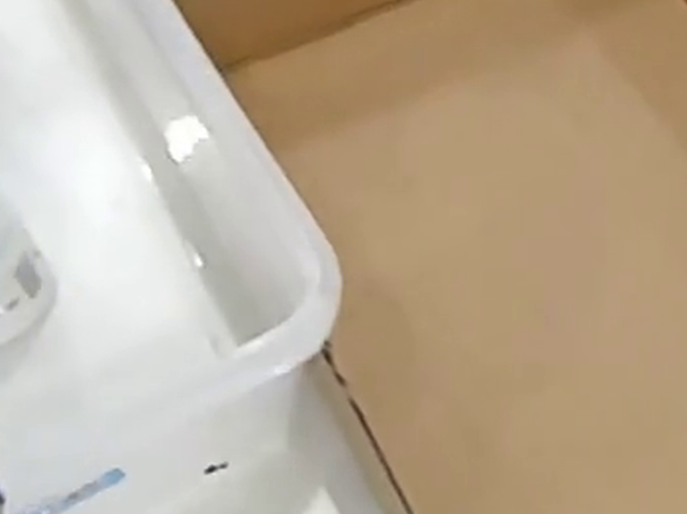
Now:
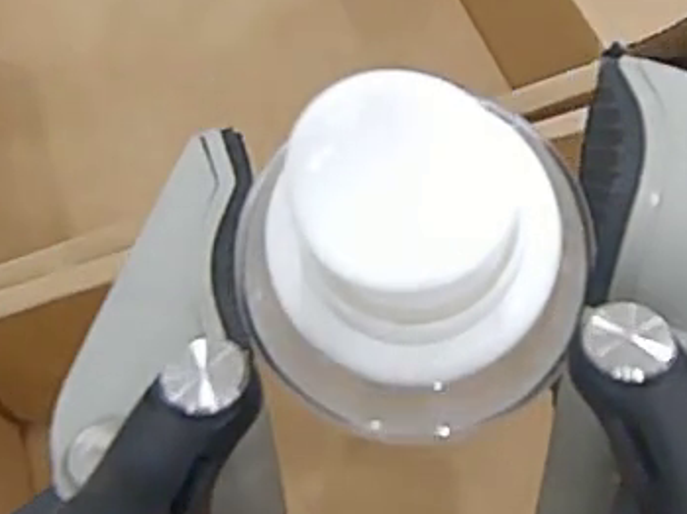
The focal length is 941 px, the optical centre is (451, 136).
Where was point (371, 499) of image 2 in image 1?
[470, 110]
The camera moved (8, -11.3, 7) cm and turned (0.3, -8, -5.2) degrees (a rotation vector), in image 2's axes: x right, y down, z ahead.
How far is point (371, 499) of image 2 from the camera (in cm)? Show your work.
Same point in image 1: (470, 110)
Lens distortion: small
With the camera's turn undone = (470, 110) rotated by (-0.3, 8, 5.2) degrees = (605, 122)
Disparity in y = 122 − 499 = -377 px
Pixels from centre = 122 − 136 = -14 px
Depth = (focal length × move down − pixels from centre × move ahead) ÷ disparity = (941 × (-11.3) − (-14) × 7) ÷ (-377) = (-10633.3 − (-98)) ÷ (-377) = -10535.3 ÷ (-377) = 27.9 cm
